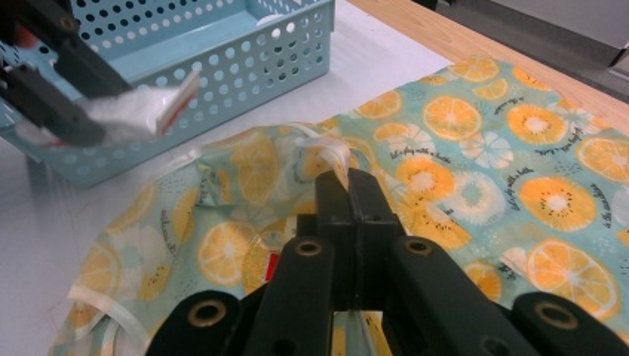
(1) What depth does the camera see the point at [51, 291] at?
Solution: approx. 228 mm
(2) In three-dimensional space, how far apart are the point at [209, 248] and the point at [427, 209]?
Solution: approx. 162 mm
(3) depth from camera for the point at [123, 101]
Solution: approx. 149 mm
